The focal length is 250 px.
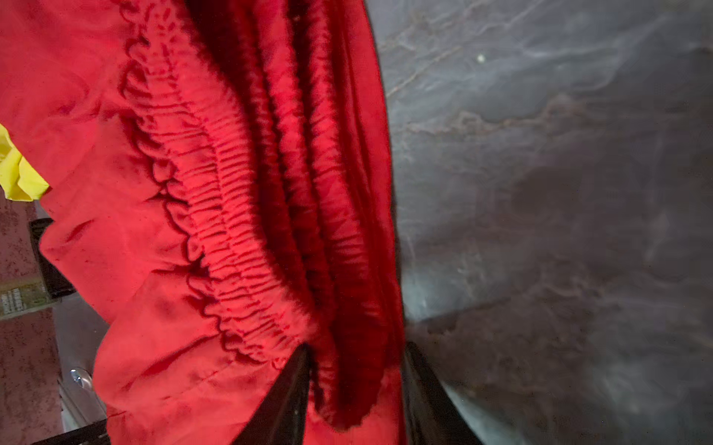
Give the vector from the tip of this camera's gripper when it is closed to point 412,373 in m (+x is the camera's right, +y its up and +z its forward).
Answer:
(0.021, 0.003, -0.013)

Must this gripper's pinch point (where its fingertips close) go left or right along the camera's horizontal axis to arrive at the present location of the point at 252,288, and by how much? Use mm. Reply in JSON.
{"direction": "left", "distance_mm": 35}

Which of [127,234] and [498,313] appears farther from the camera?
[127,234]

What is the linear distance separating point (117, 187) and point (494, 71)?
0.167 metres

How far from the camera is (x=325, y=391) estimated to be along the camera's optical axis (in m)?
0.088

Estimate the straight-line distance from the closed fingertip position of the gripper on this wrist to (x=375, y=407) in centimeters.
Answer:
2.2

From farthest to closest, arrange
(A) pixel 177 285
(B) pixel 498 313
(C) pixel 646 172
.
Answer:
(A) pixel 177 285 > (B) pixel 498 313 > (C) pixel 646 172

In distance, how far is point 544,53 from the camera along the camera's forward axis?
0.069 metres

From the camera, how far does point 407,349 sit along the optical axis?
0.090m

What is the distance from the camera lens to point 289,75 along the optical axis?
8.9 centimetres

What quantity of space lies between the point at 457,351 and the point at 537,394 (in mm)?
24

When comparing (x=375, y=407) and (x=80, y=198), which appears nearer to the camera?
(x=375, y=407)

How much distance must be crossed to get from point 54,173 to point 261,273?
0.559 feet

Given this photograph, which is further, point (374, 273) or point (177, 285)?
point (177, 285)

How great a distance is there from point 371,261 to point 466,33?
7.7 cm

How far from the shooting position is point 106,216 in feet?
0.469

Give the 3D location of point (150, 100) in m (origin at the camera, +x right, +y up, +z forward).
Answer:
(-0.083, 0.045, 0.103)

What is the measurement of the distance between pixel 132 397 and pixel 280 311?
12.6 centimetres

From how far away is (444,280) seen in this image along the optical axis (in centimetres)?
8.9

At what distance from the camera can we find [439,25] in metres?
0.082

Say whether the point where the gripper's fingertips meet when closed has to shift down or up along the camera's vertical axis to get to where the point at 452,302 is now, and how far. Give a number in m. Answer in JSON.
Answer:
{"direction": "up", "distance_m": 0.022}

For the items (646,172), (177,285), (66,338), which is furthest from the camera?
(66,338)

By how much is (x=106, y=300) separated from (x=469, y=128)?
238 mm

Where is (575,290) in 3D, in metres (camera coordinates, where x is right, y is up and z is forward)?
(0.063, -0.020, 0.071)

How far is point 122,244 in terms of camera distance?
0.146 metres

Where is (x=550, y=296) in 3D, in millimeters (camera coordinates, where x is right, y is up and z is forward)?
(59, -22, 74)

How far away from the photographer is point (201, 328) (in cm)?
11.7
